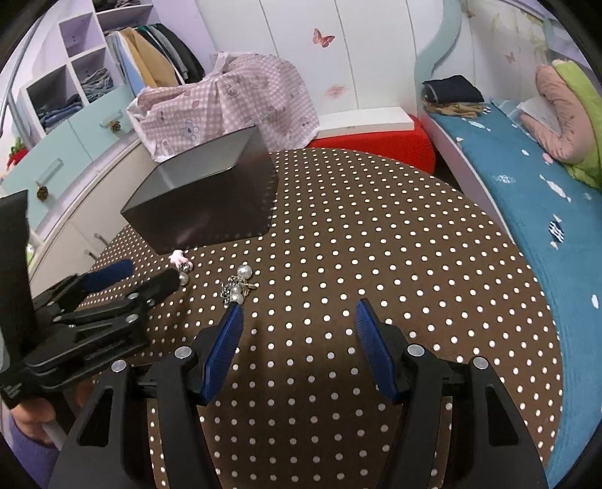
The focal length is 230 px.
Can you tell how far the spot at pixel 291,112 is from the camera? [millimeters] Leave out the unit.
966

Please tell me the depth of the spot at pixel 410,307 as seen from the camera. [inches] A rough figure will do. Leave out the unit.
5

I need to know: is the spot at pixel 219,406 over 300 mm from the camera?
no

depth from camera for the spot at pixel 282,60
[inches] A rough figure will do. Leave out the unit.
36

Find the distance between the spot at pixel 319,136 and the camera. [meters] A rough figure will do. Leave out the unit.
1.11

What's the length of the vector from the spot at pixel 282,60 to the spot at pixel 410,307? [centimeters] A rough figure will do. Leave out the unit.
130

